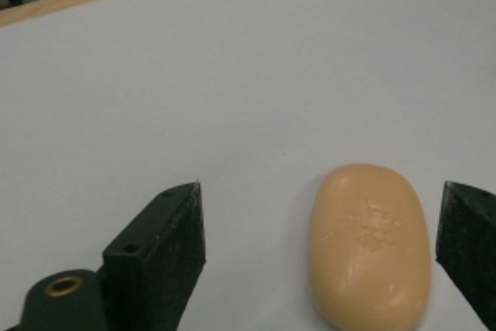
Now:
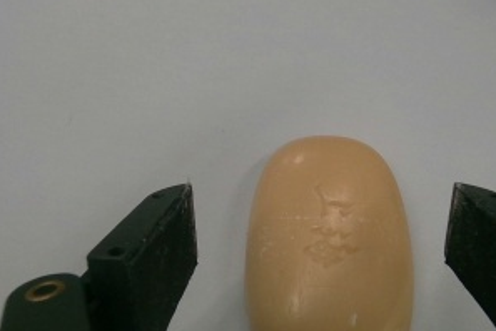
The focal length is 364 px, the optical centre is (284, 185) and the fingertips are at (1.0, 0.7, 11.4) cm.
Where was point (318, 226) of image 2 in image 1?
[365, 224]
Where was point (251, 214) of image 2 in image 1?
[312, 214]
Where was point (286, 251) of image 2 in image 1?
[343, 239]
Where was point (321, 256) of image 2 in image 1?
[368, 244]
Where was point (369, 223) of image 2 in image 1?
[402, 226]
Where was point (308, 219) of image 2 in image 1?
[358, 219]
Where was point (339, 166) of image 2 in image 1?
[380, 185]
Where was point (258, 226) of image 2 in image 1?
[320, 221]
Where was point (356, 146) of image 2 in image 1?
[391, 172]
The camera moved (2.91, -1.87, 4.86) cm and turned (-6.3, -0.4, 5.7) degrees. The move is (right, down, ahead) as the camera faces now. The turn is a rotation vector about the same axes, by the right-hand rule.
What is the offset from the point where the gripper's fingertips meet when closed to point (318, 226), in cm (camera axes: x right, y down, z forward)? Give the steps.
In image 1: (365, 224)
Lens distortion: small
Without the rotation = (365, 224) rotated by (6.3, 0.4, -5.7) degrees = (369, 176)
Parallax in x = 369 − 318 = 51 px
Pixels from centre = 369 − 284 = 85 px
Depth = (focal length × move right − pixels from centre × move ahead) / parallax = (364 × 2.91 − 85 × 4.86) / 51 = (1059.24 − 413.1) / 51 = 646.14 / 51 = 12.7 cm
Right of the camera = (x − centre x) × depth / focal length = (318 − 284) × 12.7 / 364 = 1.2 cm
Down from the camera = (y − centre y) × depth / focal length = (226 − 185) × 12.7 / 364 = 1.4 cm
Offset = (right, down, depth) − fingertips = (1.2, 1.4, 12.7) − (1.0, 0.7, 11.4) = (0.2, 0.7, 1.3) cm
Between the fingers? maybe
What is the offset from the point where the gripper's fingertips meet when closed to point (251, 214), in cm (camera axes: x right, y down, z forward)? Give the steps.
In image 1: (312, 214)
Lens distortion: small
Without the rotation = (312, 214) rotated by (6.3, 0.4, -5.7) degrees = (315, 171)
Parallax in x = 315 − 251 = 64 px
Pixels from centre = 315 − 284 = 31 px
Depth = (focal length × move right − pixels from centre × move ahead) / parallax = (364 × 2.91 − 31 × 4.86) / 64 = (1059.24 − 150.66) / 64 = 908.58 / 64 = 14.2 cm
Right of the camera = (x − centre x) × depth / focal length = (251 − 284) × 14.2 / 364 = -1.3 cm
Down from the camera = (y − centre y) × depth / focal length = (214 − 185) × 14.2 / 364 = 1.1 cm
Offset = (right, down, depth) − fingertips = (-1.3, 1.1, 14.2) − (1.0, 0.7, 11.4) = (-2.3, 0.4, 2.8) cm
Between the fingers? no
